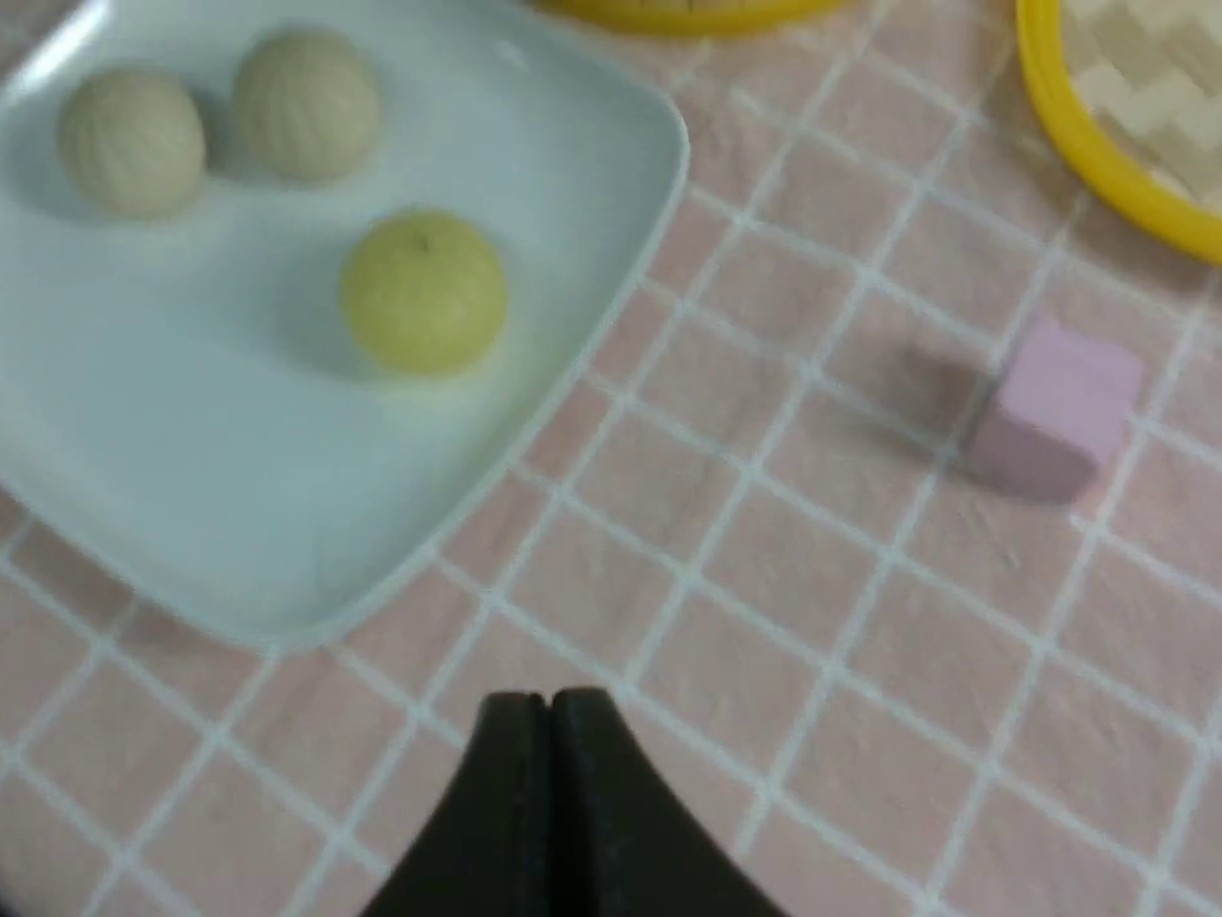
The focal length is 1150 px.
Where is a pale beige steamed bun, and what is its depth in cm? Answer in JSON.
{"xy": [130, 119], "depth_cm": 39.0}
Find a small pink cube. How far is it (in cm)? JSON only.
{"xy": [1046, 441], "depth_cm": 34.0}
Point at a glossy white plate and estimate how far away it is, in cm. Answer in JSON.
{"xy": [124, 354], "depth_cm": 41.0}
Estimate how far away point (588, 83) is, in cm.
42.5
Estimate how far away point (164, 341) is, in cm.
41.2
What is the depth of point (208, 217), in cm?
43.1
